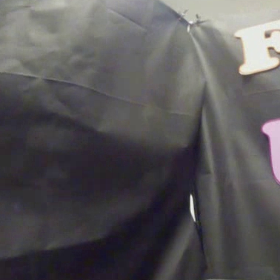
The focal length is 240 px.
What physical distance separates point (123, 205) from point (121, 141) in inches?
4.86

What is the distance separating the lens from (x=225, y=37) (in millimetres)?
478

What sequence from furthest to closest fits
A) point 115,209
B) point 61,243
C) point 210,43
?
point 210,43 > point 115,209 > point 61,243

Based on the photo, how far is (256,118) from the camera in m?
0.398

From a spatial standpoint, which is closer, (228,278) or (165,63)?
(228,278)

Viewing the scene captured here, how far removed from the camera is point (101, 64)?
1.380 ft

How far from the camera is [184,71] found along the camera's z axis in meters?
0.475

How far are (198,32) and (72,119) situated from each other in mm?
359

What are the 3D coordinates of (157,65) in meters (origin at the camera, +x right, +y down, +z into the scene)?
(0.019, -0.173, 0.487)

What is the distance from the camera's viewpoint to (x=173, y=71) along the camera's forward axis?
0.477 m

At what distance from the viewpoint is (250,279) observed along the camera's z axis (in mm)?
315

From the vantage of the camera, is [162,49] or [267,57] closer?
[267,57]

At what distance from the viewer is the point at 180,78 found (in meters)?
0.472

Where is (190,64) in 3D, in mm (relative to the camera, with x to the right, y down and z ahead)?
(85, -178, 480)

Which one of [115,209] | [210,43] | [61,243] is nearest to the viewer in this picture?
[61,243]

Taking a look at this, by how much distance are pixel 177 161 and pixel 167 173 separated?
1.25 inches

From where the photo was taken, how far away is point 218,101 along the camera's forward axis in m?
0.449

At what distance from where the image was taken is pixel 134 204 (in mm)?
415

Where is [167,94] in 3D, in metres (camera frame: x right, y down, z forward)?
(0.047, -0.099, 0.467)

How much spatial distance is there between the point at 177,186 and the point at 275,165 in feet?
0.594

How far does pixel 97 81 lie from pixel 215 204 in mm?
323

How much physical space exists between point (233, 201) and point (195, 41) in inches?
16.06

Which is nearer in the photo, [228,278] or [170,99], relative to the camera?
[228,278]
